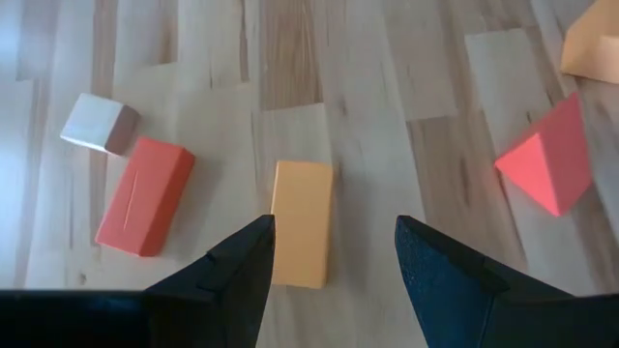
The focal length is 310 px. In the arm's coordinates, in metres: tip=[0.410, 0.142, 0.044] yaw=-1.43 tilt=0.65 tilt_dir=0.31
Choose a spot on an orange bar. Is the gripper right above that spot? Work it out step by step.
Orange bar: at (302, 222)
Going straight down, the gripper lands at: (345, 244)
Offset right in the image ≈ -0.020 m
Offset up in the image ≈ 0.010 m
Image right, in the arm's axes = (cos(yaw), sin(yaw)) = (cos(-1.43), sin(-1.43)) = (0.140, -0.990)
Image up, in the arm's axes = (-sin(yaw), cos(yaw)) = (0.990, 0.140)
Move = offset right · image right + offset up · image up = -0.020 · (0.140, -0.990) + 0.010 · (0.990, 0.140) = (0.007, 0.021) m
Target = tip + move = (0.410, 0.142) + (0.007, 0.021) = (0.417, 0.163) m
Length of the move = √(0.007² + 0.021²) = 0.022 m
Lined up (within 0.02 m)? 0.022 ≥ 0.02, so no
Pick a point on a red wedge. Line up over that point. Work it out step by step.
Red wedge: at (547, 164)
Going straight down, the gripper lands at: (345, 244)
Offset right in the image ≈ 0.091 m
Offset up in the image ≈ 0.031 m
Image right, in the arm's axes = (cos(yaw), sin(yaw)) = (cos(-1.43), sin(-1.43)) = (0.140, -0.990)
Image up, in the arm's axes = (-sin(yaw), cos(yaw)) = (0.990, 0.140)
Move = offset right · image right + offset up · image up = 0.091 · (0.140, -0.990) + 0.031 · (0.990, 0.140) = (0.043, -0.086) m
Target = tip + move = (0.410, 0.142) + (0.043, -0.086) = (0.453, 0.056) m
Length of the move = √(0.043² + (-0.086)²) = 0.096 m
Lined up to begin with (within 0.02 m)? 0.096 ≥ 0.02, so no
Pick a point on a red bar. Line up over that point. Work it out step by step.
Red bar: at (145, 195)
Going straight down, the gripper lands at: (345, 244)
Offset right in the image ≈ -0.104 m
Offset up in the image ≈ 0.025 m
Image right, in the arm's axes = (cos(yaw), sin(yaw)) = (cos(-1.43), sin(-1.43)) = (0.140, -0.990)
Image up, in the arm's axes = (-sin(yaw), cos(yaw)) = (0.990, 0.140)
Move = offset right · image right + offset up · image up = -0.104 · (0.140, -0.990) + 0.025 · (0.990, 0.140) = (0.010, 0.106) m
Target = tip + move = (0.410, 0.142) + (0.010, 0.106) = (0.420, 0.248) m
Length of the move = √(0.010² + 0.106²) = 0.106 m
Lined up to begin with (within 0.02 m)? 0.106 ≥ 0.02, so no
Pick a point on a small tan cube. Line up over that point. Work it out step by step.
Small tan cube: at (100, 124)
Going straight down, the gripper lands at: (345, 244)
Offset right in the image ≈ -0.139 m
Offset up in the image ≈ 0.068 m
Image right, in the arm's axes = (cos(yaw), sin(yaw)) = (cos(-1.43), sin(-1.43)) = (0.140, -0.990)
Image up, in the arm's axes = (-sin(yaw), cos(yaw)) = (0.990, 0.140)
Move = offset right · image right + offset up · image up = -0.139 · (0.140, -0.990) + 0.068 · (0.990, 0.140) = (0.048, 0.147) m
Target = tip + move = (0.410, 0.142) + (0.048, 0.147) = (0.458, 0.289) m
Length of the move = √(0.048² + 0.147²) = 0.155 m
Lined up to begin with (within 0.02 m)? 0.155 ≥ 0.02, so no
